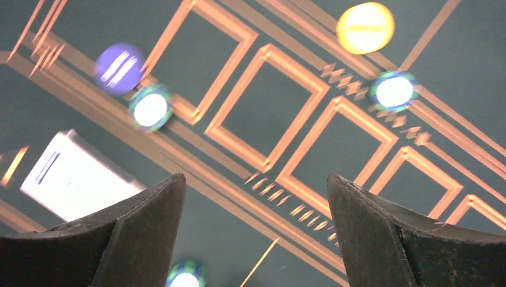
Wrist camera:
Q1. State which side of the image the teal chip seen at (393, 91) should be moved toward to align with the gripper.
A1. left

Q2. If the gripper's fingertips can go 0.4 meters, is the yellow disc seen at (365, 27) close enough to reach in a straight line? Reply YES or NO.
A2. YES

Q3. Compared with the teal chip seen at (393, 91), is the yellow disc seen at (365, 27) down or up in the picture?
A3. up

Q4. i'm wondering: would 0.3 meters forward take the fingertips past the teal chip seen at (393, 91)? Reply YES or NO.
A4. YES

